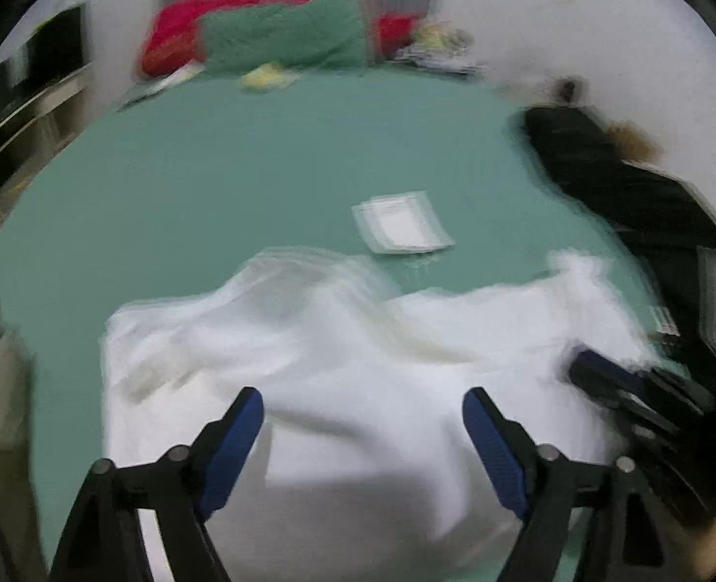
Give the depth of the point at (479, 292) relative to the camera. 25.9cm.
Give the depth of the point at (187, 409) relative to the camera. 16.8cm.
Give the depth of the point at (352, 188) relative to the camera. 34.6cm.
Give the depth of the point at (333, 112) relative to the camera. 50.9cm.
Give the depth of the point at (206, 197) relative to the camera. 31.9cm.
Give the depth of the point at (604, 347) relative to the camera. 22.6cm.
